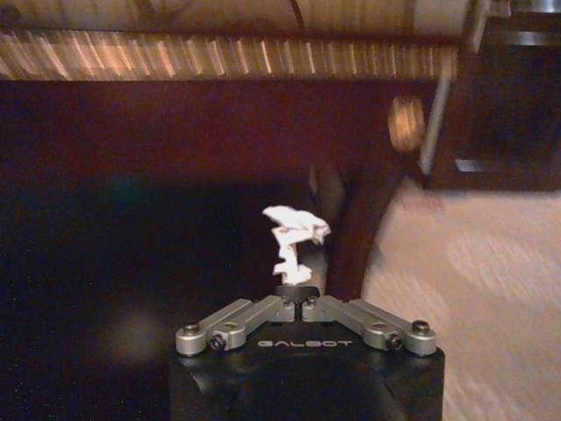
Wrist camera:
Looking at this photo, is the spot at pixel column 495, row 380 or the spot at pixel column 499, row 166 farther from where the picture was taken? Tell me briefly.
It's the spot at pixel column 499, row 166.
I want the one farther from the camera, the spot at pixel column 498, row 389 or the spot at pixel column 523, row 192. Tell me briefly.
It would be the spot at pixel column 523, row 192.
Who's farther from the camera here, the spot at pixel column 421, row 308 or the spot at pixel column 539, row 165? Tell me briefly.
The spot at pixel column 539, row 165 sits farther back.
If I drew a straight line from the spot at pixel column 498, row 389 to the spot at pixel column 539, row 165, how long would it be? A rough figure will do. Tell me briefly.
Roughly 1.3 metres in a straight line.
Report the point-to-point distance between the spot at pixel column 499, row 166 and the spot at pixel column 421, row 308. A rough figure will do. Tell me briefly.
Roughly 1.0 metres in a straight line.
